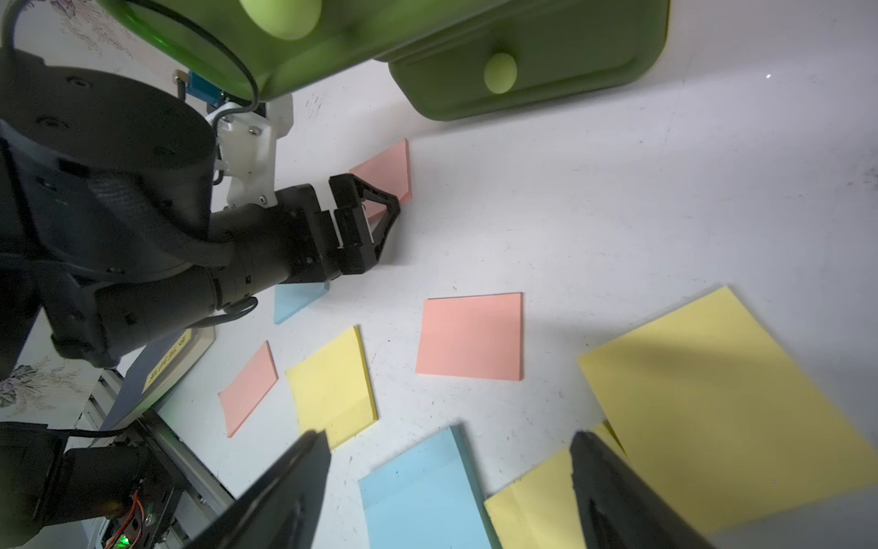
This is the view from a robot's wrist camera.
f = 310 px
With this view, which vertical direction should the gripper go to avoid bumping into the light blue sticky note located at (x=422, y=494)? Up.
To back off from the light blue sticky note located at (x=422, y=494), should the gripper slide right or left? Right.
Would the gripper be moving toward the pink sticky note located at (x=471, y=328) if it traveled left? No.
